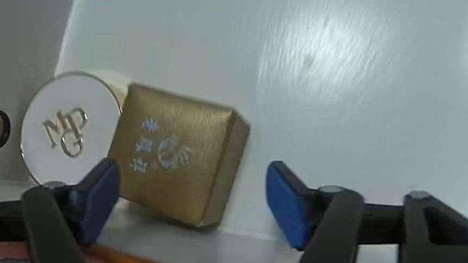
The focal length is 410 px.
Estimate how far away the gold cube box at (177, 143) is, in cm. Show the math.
Physical size ≈ 6.2 cm
Edges: (157, 212), (192, 98)
Size in the image = sqrt((192 - 157)^2 + (212 - 98)^2) = 119 px
Distance from the camera = focal length * physical size / size in the image = 410 * 6.2 / 119 = 21.4 cm
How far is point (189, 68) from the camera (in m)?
0.256
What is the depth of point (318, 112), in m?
0.226
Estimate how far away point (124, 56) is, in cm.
27.2
